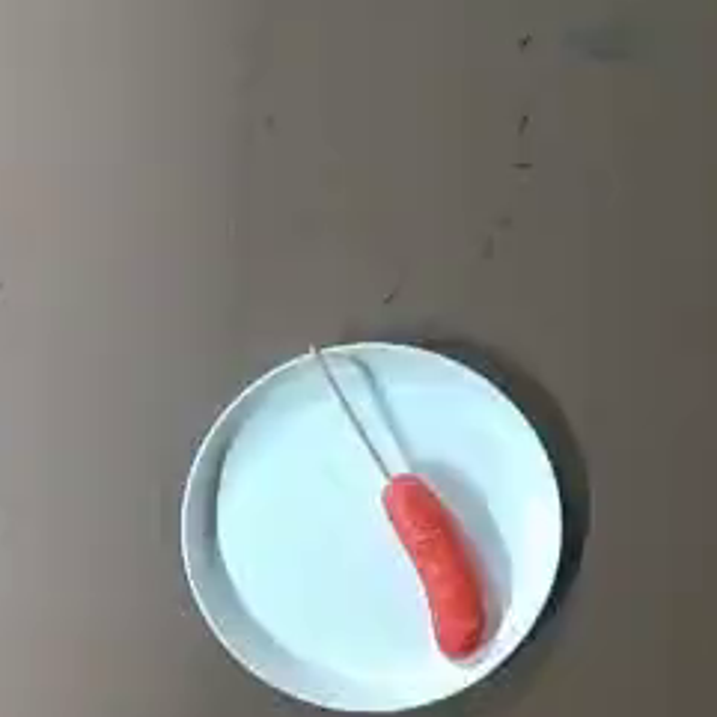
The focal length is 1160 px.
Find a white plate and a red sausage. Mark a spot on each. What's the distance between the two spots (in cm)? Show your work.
White plate: pixel (301, 575), depth: about 57.8 cm
Red sausage: pixel (426, 531), depth: about 54.5 cm
Gap across the image: about 6.2 cm
Depth gap = 57.8 - 54.5 = 3.3 cm
Straight-line distance = sqrt(gap across the image^2 + depth gap^2) = sqrt(6.2^2 + 3.3^2) = 7.0 cm
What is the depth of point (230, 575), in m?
0.582
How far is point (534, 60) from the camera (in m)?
0.532
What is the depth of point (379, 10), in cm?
53.4
